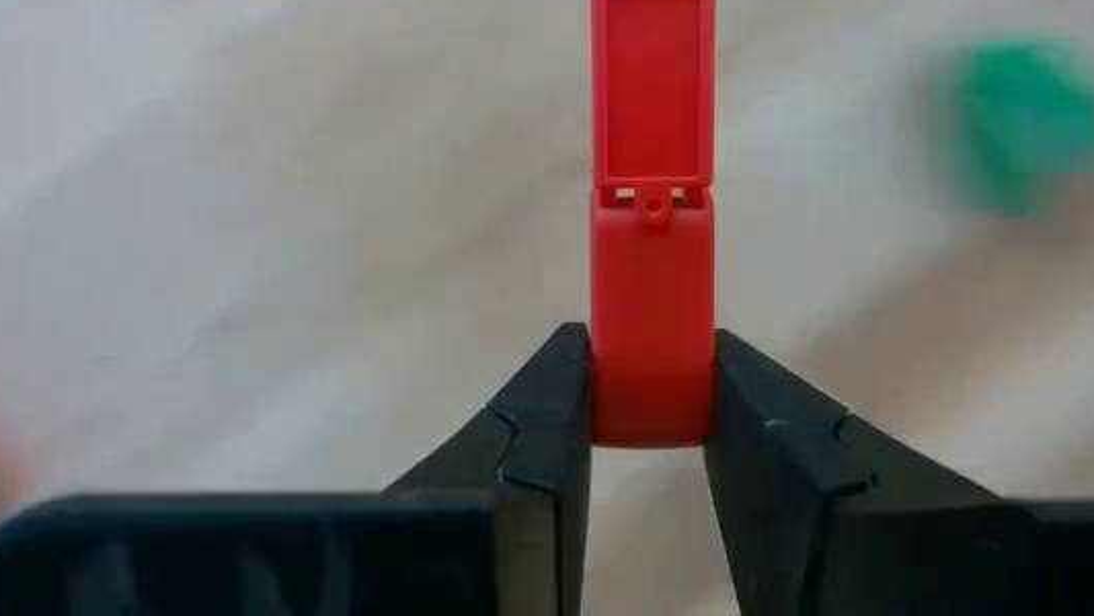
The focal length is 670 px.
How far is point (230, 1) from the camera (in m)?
0.15
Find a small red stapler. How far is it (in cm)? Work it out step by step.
Position in the image: (651, 122)
Edge pixels: (592, 185), (711, 185)
Span in pixels = 711 - 592 = 119 px
Physical span ≈ 1.6 cm
Depth = focal length * physical span / span in pixels = 670 * 1.6 / 119 = 9.0 cm
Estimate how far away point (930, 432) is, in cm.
16.9
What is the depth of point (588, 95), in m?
0.15
